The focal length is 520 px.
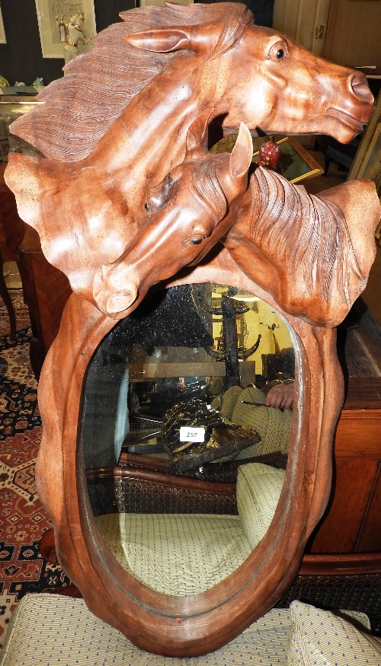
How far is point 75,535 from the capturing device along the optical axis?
0.73m

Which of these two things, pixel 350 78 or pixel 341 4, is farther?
pixel 341 4

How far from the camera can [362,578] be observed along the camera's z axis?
2.80ft

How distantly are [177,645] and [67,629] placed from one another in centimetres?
19

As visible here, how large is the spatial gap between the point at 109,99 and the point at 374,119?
2.49 m

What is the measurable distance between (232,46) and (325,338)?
0.36m

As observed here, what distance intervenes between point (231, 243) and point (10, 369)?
189 cm

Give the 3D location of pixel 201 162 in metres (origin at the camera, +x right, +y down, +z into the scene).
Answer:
(0.01, -0.16, 0.47)

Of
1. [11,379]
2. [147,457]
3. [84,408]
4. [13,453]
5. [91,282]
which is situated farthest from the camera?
[11,379]

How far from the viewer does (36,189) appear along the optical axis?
0.52 meters

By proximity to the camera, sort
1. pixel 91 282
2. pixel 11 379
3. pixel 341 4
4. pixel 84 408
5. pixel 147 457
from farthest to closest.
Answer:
pixel 341 4 → pixel 11 379 → pixel 147 457 → pixel 84 408 → pixel 91 282

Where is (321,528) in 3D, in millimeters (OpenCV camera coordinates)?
(231, 344, 907)

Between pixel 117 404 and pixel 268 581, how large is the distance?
0.36 metres

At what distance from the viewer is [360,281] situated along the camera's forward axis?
594 mm

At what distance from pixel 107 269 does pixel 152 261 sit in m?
0.04

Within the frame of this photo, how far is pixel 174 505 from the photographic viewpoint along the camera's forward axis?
2.90 ft

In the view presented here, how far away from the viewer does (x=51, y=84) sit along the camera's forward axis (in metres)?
0.52

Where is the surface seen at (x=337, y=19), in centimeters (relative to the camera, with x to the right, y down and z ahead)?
(96, -206, 339)

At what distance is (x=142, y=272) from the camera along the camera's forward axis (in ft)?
1.54

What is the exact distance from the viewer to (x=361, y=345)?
0.89 meters

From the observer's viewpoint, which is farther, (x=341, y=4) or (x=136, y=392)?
(x=341, y=4)

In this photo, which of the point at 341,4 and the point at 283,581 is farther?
the point at 341,4

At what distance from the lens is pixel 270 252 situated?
0.58 metres
